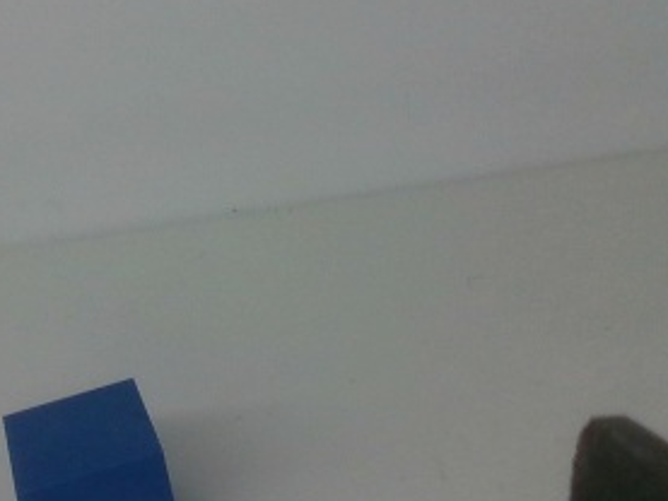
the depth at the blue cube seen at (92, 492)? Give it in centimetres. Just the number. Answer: 35.3
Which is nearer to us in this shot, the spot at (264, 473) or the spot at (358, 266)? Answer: spot at (264, 473)
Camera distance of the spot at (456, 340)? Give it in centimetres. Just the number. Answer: 49.5
